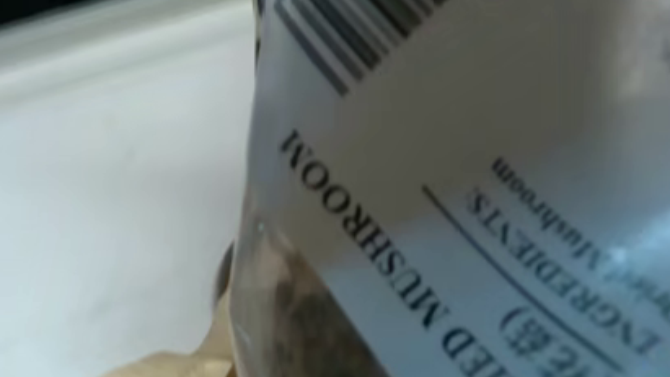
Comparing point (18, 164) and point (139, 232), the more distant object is point (139, 232).
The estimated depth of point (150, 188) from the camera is 15.8 inches.
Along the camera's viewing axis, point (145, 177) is 15.5 inches out.
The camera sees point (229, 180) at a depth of 16.5 inches.
